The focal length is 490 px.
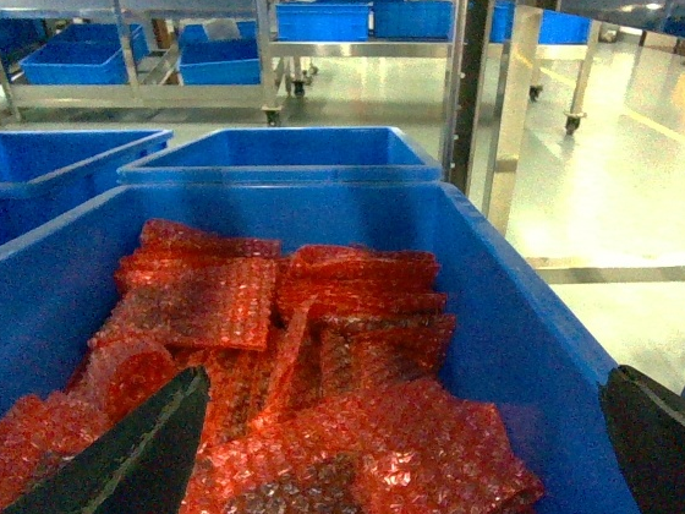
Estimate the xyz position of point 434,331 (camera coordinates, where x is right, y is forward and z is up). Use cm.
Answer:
(8.0, 42.1, -6.4)

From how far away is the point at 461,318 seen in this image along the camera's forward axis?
39.1cm

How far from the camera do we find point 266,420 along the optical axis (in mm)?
281

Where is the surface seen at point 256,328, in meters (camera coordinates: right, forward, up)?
(-0.065, 0.372, -0.054)

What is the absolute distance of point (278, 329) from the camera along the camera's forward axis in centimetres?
41.1

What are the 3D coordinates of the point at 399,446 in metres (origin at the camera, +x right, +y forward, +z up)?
(0.029, 0.243, -0.095)

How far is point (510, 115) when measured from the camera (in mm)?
740

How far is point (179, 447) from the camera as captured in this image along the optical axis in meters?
0.09

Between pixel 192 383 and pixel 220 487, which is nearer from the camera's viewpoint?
pixel 192 383

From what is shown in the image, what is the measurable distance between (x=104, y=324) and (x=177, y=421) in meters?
0.36

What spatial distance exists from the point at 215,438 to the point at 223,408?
0.03 meters

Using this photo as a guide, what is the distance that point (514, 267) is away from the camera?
29.8 centimetres

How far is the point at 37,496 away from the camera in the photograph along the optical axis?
0.07 metres

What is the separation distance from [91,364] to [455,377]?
0.925 feet

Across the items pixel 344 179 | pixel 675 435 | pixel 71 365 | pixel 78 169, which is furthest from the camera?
pixel 78 169

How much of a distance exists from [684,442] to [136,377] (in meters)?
0.31

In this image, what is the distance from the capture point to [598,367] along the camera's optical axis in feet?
0.65

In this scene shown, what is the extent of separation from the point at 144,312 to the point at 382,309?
0.646 ft

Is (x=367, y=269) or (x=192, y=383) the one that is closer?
(x=192, y=383)

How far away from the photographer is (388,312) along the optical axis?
424 mm

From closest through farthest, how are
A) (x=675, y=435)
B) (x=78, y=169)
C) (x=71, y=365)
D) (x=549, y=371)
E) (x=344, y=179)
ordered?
1. (x=675, y=435)
2. (x=549, y=371)
3. (x=71, y=365)
4. (x=344, y=179)
5. (x=78, y=169)

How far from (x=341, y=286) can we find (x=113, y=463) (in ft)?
1.19

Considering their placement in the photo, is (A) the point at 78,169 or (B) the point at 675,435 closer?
(B) the point at 675,435
